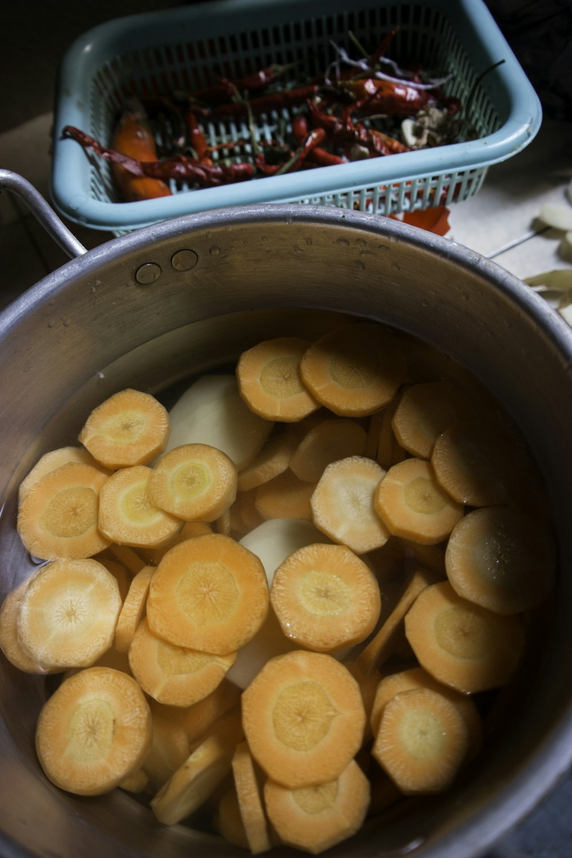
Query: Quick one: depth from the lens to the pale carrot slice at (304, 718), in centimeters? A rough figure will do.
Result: 24 centimeters
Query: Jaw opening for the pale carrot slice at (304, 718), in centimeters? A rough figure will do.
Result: 4 centimeters
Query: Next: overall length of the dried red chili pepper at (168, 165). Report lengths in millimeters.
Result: 101 millimeters
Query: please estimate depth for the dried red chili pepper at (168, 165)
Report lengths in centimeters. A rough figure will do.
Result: 41 centimeters
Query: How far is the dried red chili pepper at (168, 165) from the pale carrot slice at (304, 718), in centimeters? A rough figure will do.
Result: 29 centimeters
